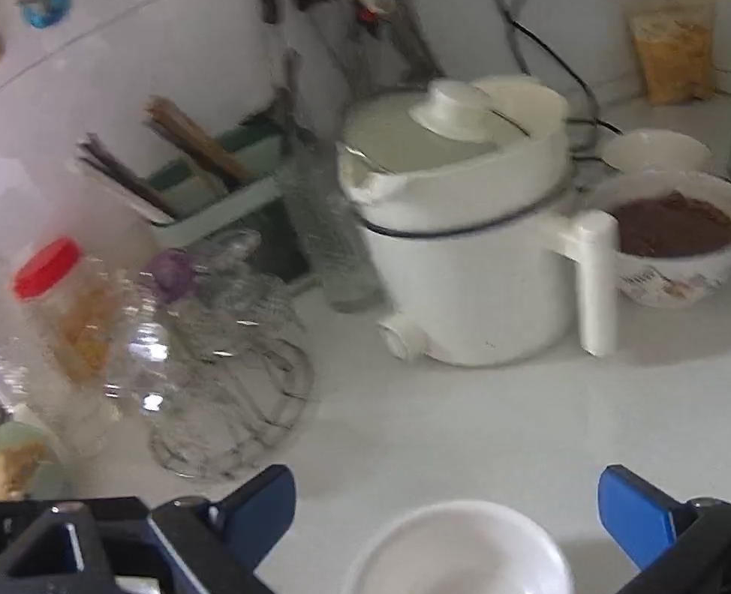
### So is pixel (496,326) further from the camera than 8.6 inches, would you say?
Yes.

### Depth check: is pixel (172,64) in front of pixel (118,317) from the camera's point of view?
No.

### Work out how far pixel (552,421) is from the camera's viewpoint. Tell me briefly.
Around 14.6 inches.

